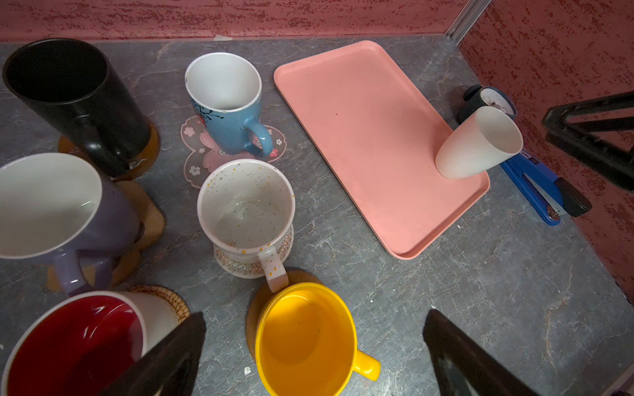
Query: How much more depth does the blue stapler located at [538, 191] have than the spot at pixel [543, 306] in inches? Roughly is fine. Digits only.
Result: 3
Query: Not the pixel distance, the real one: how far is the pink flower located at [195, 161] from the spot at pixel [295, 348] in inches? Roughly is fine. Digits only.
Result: 10
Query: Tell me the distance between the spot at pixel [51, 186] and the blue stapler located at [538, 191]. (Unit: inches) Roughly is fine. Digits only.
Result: 29
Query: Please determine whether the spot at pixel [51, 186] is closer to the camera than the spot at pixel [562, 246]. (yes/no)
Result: yes
